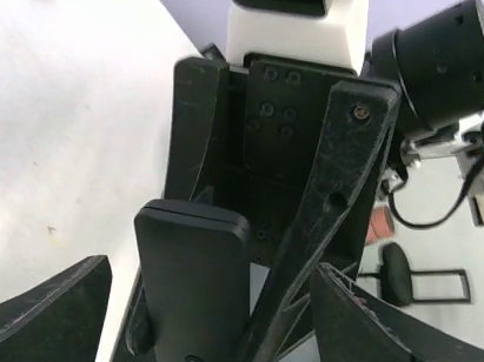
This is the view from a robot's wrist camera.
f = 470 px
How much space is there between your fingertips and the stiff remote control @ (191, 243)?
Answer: 1.0 cm.
